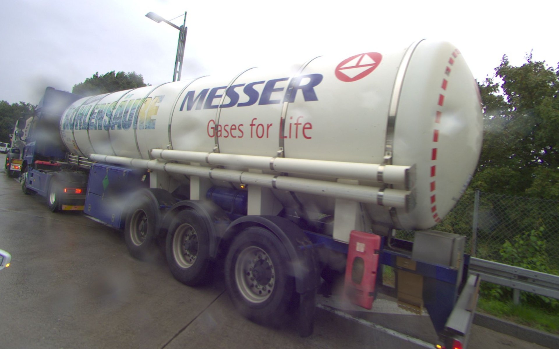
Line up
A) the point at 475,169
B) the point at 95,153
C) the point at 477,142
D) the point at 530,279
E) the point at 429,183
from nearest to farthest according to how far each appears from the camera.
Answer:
1. the point at 429,183
2. the point at 477,142
3. the point at 475,169
4. the point at 530,279
5. the point at 95,153

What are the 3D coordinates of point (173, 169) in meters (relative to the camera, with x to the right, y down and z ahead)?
(-1.72, -0.19, 4.61)

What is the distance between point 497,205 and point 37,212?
1254cm

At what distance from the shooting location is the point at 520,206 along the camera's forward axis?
8133 mm

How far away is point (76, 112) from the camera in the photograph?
768cm

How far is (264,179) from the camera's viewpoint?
3.40 metres

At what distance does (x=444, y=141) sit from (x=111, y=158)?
20.1 feet

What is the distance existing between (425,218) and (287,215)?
8.82ft

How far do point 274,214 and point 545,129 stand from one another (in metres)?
8.06

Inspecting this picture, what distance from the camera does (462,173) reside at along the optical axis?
279 cm

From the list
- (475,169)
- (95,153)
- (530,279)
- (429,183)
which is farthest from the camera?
(95,153)

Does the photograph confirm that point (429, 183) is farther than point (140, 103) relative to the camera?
No

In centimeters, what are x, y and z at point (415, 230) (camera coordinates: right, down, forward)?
(129, 45, 274)

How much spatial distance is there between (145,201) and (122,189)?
79 cm

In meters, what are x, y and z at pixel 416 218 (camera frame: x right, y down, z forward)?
(1.26, 0.32, 2.65)

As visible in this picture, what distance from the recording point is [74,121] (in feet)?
24.6

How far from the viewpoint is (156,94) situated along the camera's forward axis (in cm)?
536

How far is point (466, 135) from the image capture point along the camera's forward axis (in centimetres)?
266

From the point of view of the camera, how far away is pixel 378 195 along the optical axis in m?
2.55

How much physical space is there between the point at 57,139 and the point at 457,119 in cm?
1149

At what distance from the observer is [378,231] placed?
160 inches

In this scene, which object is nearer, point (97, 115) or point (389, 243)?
point (389, 243)

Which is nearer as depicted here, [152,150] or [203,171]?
[203,171]
